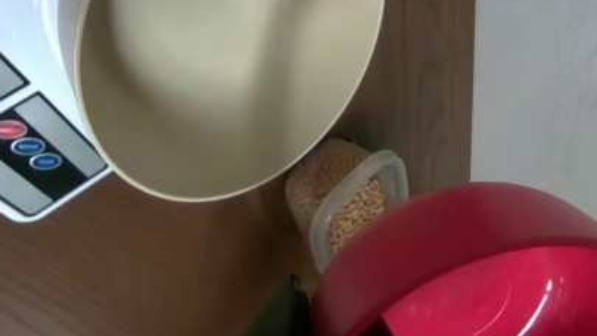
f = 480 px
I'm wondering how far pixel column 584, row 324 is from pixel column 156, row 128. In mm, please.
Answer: 217 mm
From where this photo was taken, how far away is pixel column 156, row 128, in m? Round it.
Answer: 0.26 m
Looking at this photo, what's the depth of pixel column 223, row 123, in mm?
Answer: 290 mm
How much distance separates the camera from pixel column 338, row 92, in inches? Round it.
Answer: 11 in
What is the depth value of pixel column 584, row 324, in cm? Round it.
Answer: 10 cm
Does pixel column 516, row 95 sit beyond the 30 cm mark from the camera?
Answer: yes
